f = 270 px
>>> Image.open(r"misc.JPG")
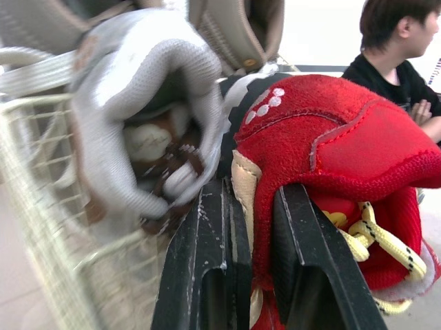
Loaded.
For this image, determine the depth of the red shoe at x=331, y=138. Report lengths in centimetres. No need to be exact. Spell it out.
Eight centimetres.
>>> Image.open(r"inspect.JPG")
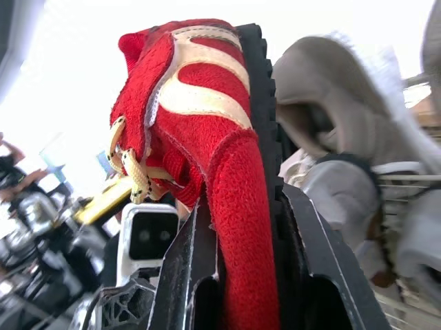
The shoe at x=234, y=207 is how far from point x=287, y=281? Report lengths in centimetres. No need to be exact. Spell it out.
Two centimetres.
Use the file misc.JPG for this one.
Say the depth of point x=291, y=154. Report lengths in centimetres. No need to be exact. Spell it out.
Eight centimetres.
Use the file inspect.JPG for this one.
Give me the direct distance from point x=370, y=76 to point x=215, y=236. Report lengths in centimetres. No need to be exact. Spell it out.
Twenty centimetres.
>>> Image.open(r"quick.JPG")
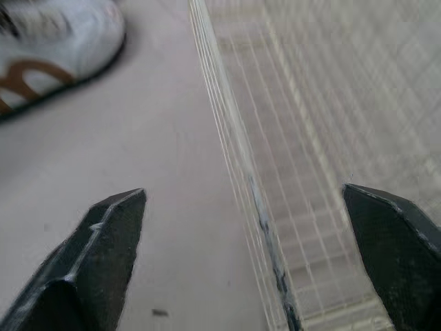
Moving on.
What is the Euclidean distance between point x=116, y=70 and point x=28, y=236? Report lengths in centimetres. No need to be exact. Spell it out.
Sixteen centimetres.
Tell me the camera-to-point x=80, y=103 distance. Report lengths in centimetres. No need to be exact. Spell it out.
Twenty-four centimetres.
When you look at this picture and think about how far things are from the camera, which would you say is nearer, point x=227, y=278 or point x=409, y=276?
Point x=409, y=276.
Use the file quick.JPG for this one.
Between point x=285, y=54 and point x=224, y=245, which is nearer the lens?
Point x=224, y=245.
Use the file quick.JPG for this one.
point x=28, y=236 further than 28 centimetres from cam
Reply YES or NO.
NO.
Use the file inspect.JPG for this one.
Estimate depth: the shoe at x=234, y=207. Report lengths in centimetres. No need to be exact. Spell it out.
Six centimetres.
